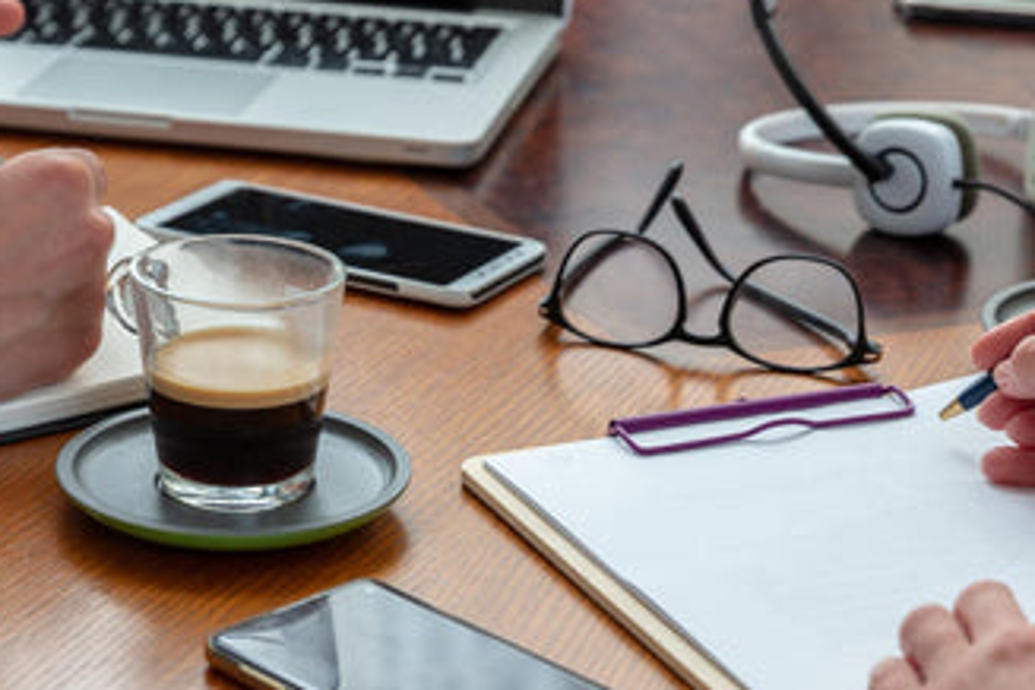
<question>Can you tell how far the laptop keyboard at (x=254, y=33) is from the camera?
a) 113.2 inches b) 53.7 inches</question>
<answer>b)</answer>
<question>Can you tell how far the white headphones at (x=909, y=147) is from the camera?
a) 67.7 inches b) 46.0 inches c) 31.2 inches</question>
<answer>b)</answer>
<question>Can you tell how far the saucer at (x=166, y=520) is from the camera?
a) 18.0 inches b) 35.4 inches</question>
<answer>b)</answer>
